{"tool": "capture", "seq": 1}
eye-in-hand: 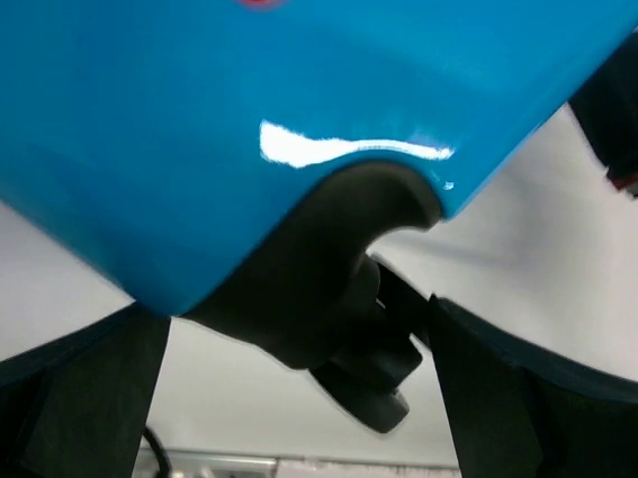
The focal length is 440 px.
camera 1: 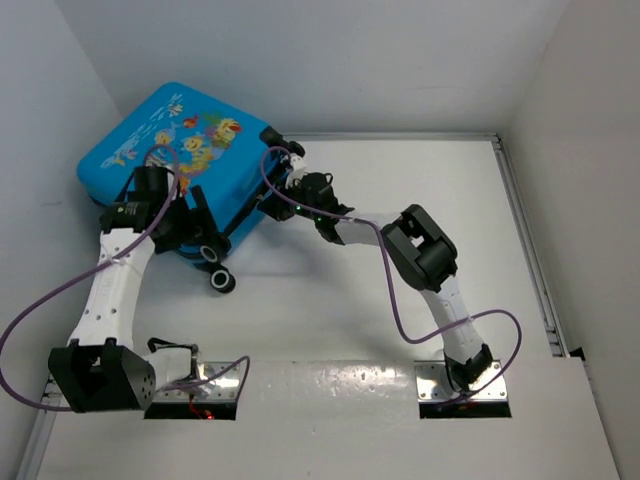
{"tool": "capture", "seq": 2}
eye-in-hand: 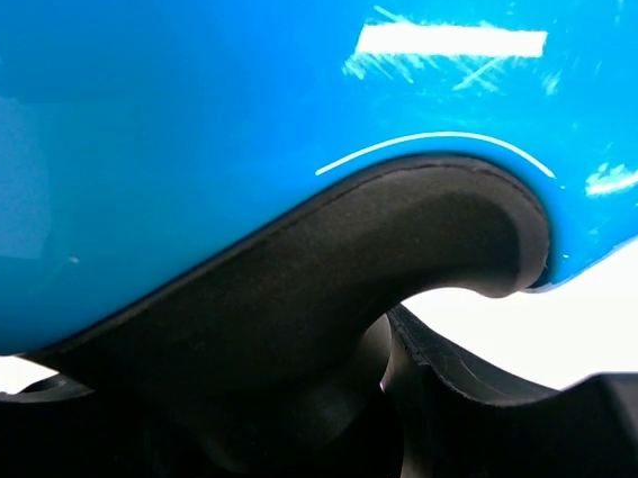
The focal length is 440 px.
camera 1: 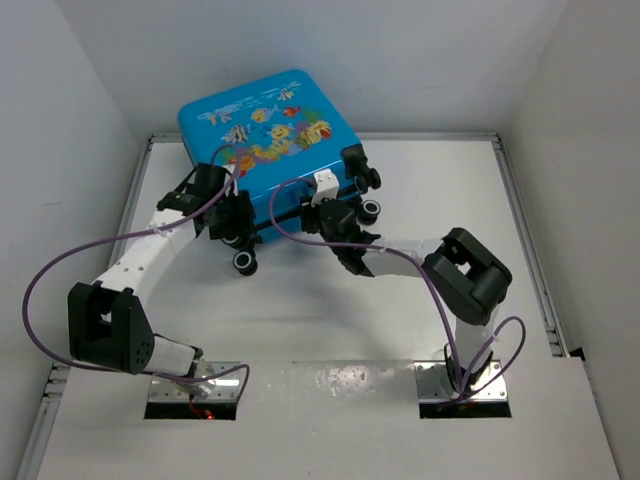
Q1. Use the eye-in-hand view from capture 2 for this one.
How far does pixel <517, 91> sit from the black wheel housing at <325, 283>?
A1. approximately 3.4 centimetres

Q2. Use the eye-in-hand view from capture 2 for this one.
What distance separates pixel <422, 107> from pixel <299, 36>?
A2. approximately 1.6 centimetres

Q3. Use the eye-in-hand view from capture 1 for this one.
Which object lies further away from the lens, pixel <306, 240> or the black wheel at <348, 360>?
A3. the black wheel at <348, 360>

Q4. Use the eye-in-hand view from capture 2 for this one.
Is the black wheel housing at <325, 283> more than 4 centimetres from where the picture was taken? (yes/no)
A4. yes

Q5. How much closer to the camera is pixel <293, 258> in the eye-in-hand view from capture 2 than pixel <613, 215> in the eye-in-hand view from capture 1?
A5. 35.7 centimetres

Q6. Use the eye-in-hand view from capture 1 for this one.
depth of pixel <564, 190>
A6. approximately 39.5 centimetres

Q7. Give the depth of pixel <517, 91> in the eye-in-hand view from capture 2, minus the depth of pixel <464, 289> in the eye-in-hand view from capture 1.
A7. -34.6 centimetres

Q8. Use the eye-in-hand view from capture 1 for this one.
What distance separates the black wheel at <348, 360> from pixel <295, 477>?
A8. approximately 31.9 centimetres

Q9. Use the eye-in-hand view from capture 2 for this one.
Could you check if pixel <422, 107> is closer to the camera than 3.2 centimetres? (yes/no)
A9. no

